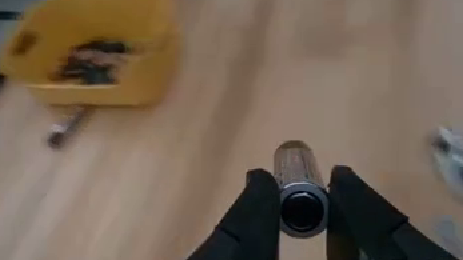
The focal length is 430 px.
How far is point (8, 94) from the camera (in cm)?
43.8
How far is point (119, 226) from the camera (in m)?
0.311
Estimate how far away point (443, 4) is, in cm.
38.3
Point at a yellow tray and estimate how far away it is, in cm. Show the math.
Position in the image: (124, 15)
Edges: (3, 46), (178, 46)
Apparent size = 178 - 3 = 175 px
Real size ≈ 16.1 cm
Depth = focal length · real size / apparent size = 430 · 16.1 / 175 = 39.6 cm
